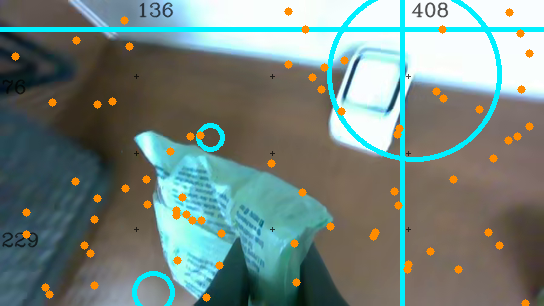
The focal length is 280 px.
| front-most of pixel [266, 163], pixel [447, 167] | pixel [447, 167] |
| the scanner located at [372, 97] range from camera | 381 millimetres |
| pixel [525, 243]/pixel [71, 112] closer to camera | pixel [525, 243] |
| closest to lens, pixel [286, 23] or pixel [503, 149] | pixel [503, 149] |
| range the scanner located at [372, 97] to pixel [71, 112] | 778 millimetres |
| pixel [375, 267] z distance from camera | 359 millimetres |
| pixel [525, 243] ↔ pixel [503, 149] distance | 120 millimetres |
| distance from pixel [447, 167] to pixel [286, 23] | 343 millimetres |
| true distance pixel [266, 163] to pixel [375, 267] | 228 millimetres |
